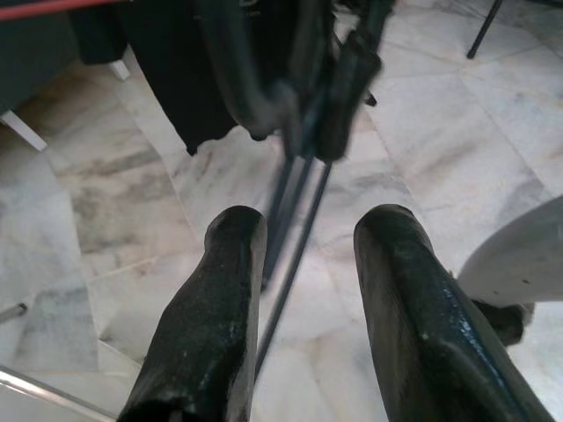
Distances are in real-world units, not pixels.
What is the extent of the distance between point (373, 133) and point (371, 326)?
1.035 meters

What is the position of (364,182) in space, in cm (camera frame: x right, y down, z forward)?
(22.9, -8.0, 96.7)

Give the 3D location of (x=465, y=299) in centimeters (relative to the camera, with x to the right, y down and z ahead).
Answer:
(3.3, 1.6, 6.4)

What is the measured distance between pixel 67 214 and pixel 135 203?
215 mm

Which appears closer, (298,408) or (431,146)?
(298,408)

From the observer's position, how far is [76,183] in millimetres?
1113

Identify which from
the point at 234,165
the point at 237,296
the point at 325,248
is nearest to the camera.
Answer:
the point at 237,296

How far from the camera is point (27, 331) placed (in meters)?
0.895

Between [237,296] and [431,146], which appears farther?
[431,146]

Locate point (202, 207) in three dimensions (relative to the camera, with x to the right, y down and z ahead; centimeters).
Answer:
(-21.6, -1.4, 99.7)

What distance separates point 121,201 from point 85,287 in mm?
263

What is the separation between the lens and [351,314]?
2.599ft

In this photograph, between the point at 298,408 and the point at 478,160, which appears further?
the point at 478,160

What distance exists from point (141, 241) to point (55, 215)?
31.4 centimetres

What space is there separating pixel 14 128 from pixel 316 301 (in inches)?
41.68

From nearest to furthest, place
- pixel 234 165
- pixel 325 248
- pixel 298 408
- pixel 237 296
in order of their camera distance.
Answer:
pixel 237 296 → pixel 298 408 → pixel 325 248 → pixel 234 165

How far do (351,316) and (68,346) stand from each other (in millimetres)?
684

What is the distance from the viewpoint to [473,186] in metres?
0.942

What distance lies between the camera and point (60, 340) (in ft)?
2.859

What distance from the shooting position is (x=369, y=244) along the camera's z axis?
0.304 feet

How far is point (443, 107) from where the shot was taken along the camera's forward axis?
3.534 ft

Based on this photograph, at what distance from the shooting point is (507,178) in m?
0.942

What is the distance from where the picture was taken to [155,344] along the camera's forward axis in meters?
0.060
